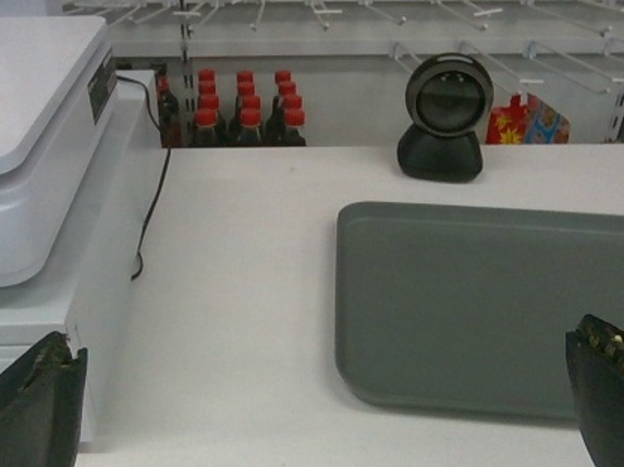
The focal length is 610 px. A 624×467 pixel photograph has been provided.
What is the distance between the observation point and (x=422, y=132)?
675mm

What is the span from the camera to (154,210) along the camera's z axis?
604 mm

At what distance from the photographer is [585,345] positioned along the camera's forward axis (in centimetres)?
10.3

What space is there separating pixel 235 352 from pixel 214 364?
1.9cm

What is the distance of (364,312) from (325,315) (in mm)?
31

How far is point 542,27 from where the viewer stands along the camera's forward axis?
1.133 m

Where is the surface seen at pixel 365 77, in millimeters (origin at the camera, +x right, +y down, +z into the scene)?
(102, -301, 1153)

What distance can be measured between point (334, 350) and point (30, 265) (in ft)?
0.755

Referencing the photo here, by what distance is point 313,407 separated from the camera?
0.401 meters

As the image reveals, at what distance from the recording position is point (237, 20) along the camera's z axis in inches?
41.79

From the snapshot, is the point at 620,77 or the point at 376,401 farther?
the point at 620,77

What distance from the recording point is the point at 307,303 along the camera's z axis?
0.492 m

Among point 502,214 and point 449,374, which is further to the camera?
point 502,214

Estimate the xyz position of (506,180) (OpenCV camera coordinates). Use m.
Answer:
(0.217, -0.060, 0.691)

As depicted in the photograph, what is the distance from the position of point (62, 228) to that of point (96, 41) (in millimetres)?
169

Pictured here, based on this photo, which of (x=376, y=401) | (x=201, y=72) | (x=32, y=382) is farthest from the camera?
(x=201, y=72)

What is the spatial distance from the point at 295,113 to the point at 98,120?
19.56 inches

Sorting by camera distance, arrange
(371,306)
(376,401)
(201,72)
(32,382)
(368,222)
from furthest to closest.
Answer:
(201,72) > (368,222) > (371,306) > (376,401) > (32,382)

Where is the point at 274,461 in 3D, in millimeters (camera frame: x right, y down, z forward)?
(-23, 137, 365)

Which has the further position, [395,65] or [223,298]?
[395,65]

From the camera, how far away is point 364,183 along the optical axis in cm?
67.1

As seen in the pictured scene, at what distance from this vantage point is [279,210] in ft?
2.021

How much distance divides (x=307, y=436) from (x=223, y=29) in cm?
86.0
